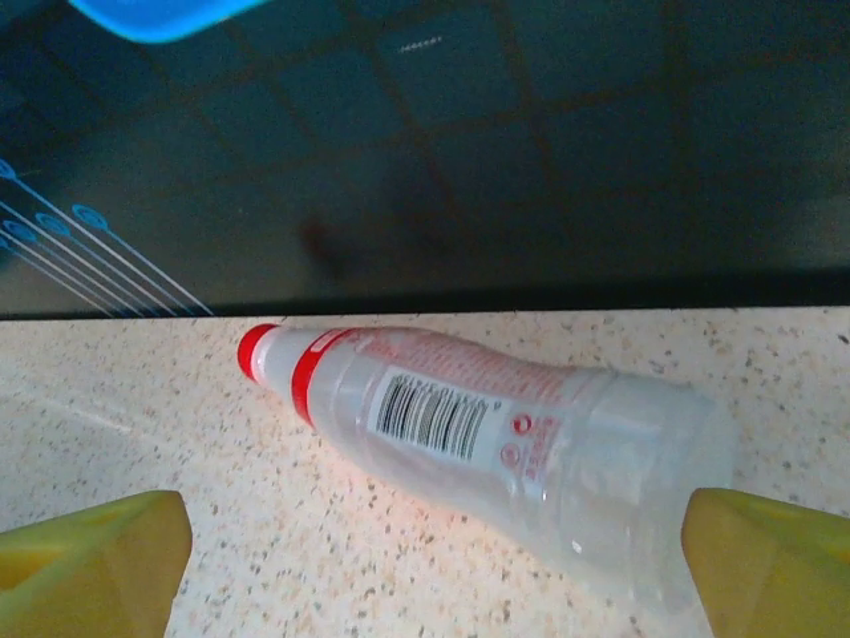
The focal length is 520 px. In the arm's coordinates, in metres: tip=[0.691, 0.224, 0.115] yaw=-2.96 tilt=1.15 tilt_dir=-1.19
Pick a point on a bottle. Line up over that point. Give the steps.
Bottle: pixel (493, 433)
Going straight down, the gripper lands at: (555, 600)
Offset right in the picture ≈ 0.003 m
Offset up in the picture ≈ 0.029 m
Picture right, in the arm's axes = (cos(yaw), sin(yaw)) = (cos(-2.96), sin(-2.96)) = (-0.984, -0.181)
Picture up, in the arm's axes = (-sin(yaw), cos(yaw)) = (0.181, -0.984)
Move = offset right × picture right + offset up × picture up = 0.003 × (-0.984, -0.181) + 0.029 × (0.181, -0.984) = (0.002, -0.029) m
Target = tip + move = (0.691, 0.224) + (0.002, -0.029) = (0.693, 0.195) m
Distance to move = √(0.002² + (-0.029)²) = 0.029 m
Lined up before moving (within 0.02 m)? 0.029 ≥ 0.02, so no
